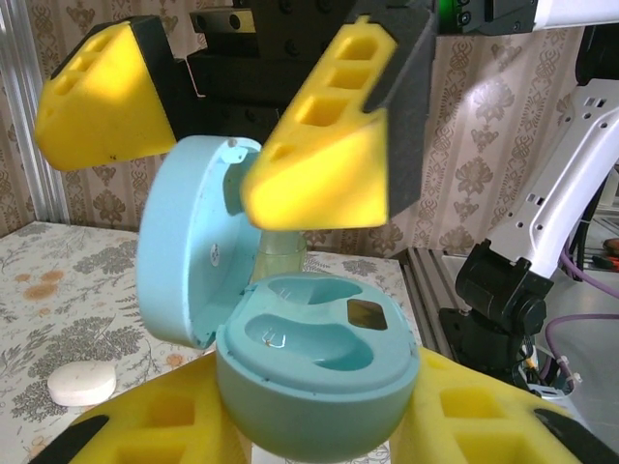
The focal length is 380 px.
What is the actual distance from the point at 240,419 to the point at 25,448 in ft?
1.251

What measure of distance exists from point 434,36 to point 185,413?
0.363ft

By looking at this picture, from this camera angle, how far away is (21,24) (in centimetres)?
62.8

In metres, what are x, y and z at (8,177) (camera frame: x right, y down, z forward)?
(-0.551, -0.100, 0.674)

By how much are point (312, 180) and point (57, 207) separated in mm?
849

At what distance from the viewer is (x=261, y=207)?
0.299ft

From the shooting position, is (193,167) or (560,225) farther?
(560,225)

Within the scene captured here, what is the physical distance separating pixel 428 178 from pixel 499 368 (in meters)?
0.367

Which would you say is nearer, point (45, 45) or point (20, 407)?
point (20, 407)

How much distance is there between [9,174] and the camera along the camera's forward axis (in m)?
0.674

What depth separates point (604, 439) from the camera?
1.267ft

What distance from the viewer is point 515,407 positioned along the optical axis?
6.3 cm

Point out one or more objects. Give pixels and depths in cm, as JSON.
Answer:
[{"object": "light blue charging case", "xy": [314, 388], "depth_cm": 5.7}]

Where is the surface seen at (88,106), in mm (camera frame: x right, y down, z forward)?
(-85, -48, 141)

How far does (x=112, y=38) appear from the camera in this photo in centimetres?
14.8

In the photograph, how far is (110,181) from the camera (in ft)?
2.439

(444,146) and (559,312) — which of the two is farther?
(444,146)

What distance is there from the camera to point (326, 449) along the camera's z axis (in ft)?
0.206
